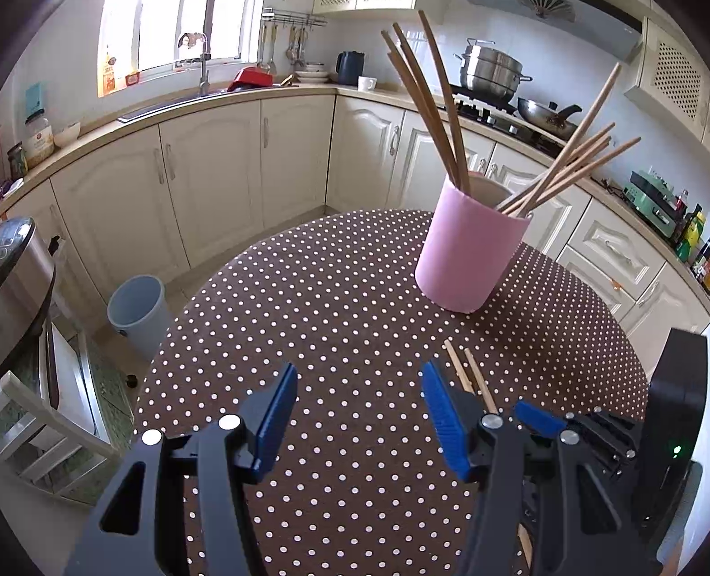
Query: In this image, which is closer: point x=176, y=371 or point x=322, y=98?
Result: point x=176, y=371
Query: which one is more distant point x=550, y=170 or point x=342, y=228
Result: point x=342, y=228
Query: the depth at point x=303, y=62?
Result: 133.4 cm
Query: Need the farther of point x=169, y=492 and point x=262, y=316 from the camera.
Result: point x=262, y=316
